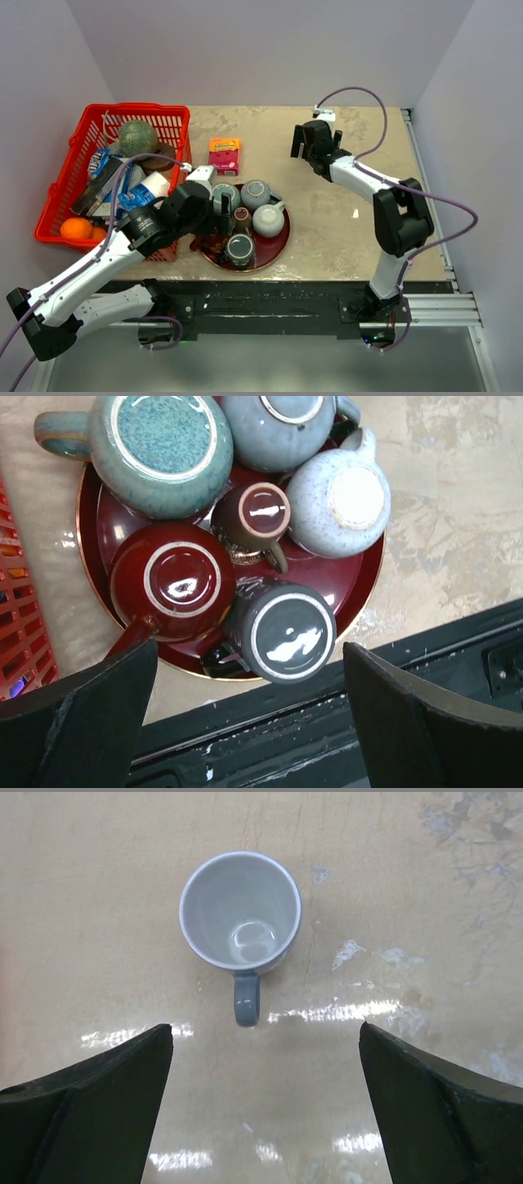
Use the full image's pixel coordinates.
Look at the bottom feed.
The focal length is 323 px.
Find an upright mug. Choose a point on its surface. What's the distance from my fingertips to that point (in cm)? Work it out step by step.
Where the fingertips would meet: pixel (265, 1032), depth ≈ 14.9 cm
Upright mug: pixel (240, 910), depth ≈ 23.5 cm
Ahead = object depth - fingertip depth = 23.5 - 14.9 = 8.6 cm
Right of the fingertips ≈ -1.9 cm
Down from the fingertips ≈ -7.8 cm
Straight-line distance = sqrt(ahead^2 + right^2 + down^2) = sqrt(8.6^2 + (-1.9)^2 + (-7.8)^2) = 11.8 cm
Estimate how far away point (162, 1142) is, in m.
0.251
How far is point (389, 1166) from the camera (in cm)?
11.3
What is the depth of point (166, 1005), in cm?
26.3
